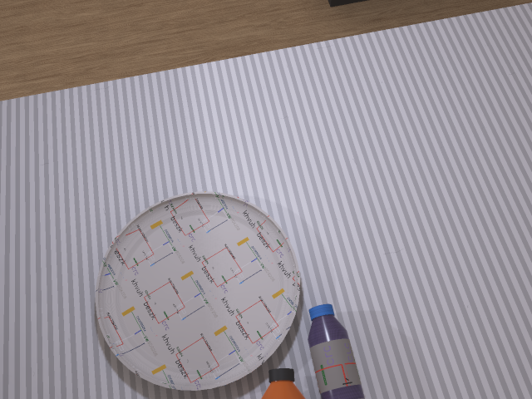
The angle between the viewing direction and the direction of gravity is 26 degrees.
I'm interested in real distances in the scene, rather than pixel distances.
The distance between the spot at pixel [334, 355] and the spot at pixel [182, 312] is 20.4 cm.
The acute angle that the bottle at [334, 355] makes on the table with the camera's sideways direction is 79 degrees.
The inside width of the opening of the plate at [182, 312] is 25.8 cm.
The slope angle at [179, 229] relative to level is 0 degrees.
